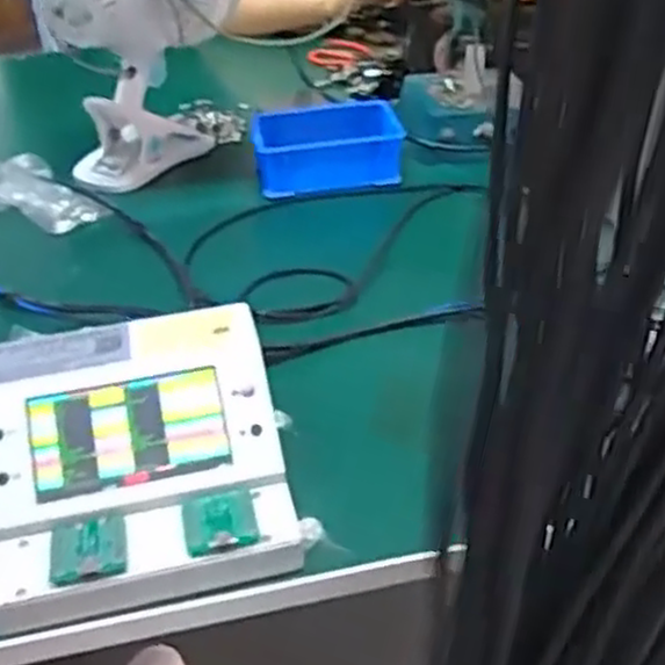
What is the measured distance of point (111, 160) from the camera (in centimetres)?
90.3

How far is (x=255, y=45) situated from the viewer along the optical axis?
1.165 m

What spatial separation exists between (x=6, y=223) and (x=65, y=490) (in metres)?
0.417

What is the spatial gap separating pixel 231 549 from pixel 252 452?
6.2 cm

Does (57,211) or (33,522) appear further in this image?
(57,211)

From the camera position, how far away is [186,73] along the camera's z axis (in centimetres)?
115.0

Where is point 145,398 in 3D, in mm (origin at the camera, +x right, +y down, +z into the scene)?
(-111, 40, 517)

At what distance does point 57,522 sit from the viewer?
19.37 inches

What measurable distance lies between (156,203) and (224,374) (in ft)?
1.230

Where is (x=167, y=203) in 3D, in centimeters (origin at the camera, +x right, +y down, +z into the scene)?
(-16.0, -12.5, 84.8)

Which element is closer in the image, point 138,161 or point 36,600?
point 36,600

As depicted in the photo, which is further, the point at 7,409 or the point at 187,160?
the point at 187,160

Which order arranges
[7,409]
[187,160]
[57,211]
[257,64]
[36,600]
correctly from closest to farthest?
[36,600] < [7,409] < [57,211] < [187,160] < [257,64]

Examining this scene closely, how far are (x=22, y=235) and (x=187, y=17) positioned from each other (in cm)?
26.7

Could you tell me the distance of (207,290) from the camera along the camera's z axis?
71.9 cm

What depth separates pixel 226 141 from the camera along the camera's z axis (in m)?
0.974

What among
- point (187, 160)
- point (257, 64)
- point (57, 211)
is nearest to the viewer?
point (57, 211)

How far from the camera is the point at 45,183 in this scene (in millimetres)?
821

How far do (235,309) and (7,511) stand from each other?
183 millimetres

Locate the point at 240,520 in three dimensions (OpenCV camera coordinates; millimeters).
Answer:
(-52, 106, 484)

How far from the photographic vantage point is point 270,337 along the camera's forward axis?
0.664 metres

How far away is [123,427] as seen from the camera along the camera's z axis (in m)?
0.519

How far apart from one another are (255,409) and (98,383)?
9.6cm
